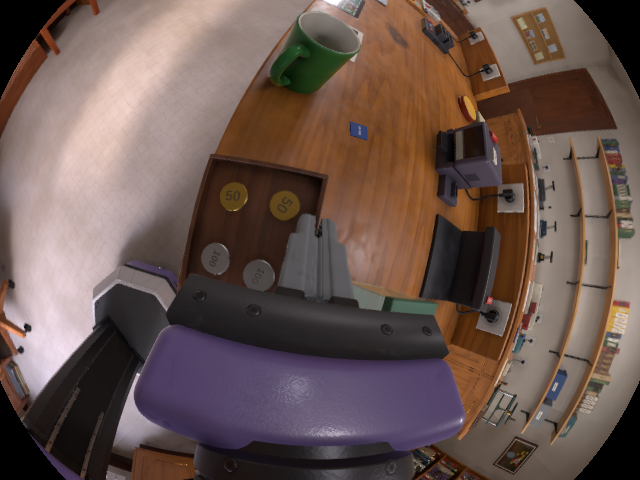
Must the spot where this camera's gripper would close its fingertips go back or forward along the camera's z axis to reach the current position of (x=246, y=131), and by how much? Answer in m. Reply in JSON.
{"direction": "forward", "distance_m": 0.060}

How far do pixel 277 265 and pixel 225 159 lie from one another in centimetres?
9.5

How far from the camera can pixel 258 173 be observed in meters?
0.159

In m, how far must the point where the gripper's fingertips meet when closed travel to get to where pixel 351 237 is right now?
0.141

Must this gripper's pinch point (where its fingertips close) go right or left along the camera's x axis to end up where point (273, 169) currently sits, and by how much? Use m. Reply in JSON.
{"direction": "left", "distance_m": 0.032}

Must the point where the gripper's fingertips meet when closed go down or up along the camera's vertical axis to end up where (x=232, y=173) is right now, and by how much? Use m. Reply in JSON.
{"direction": "up", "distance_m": 0.049}

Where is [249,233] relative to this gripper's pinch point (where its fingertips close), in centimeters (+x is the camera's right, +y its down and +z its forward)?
(-5.0, 0.0, 0.4)

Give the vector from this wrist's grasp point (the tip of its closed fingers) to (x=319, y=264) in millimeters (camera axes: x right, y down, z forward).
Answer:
(4, 17, -51)

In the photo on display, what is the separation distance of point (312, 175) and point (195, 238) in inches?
4.24

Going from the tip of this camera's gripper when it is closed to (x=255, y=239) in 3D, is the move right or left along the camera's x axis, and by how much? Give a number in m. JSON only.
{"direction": "left", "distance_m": 0.046}

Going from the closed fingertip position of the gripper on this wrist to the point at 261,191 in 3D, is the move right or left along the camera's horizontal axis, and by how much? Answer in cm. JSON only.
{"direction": "left", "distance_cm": 4.2}

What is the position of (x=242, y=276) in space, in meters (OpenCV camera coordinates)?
(-0.061, 0.029, 0.156)

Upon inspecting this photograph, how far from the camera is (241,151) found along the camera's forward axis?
8.40 inches

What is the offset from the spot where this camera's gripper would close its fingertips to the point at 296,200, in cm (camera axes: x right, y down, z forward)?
(-1.4, -2.5, 0.6)

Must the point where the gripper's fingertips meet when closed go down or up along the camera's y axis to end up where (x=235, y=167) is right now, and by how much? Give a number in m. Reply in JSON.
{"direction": "up", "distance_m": 0.055}

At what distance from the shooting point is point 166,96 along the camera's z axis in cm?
69.5

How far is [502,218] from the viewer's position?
16.56 inches

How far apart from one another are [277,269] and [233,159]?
3.71 inches

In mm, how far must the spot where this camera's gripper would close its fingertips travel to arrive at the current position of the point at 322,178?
43

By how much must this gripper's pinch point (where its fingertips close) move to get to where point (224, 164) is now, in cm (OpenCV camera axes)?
(-7.5, -5.8, 0.3)
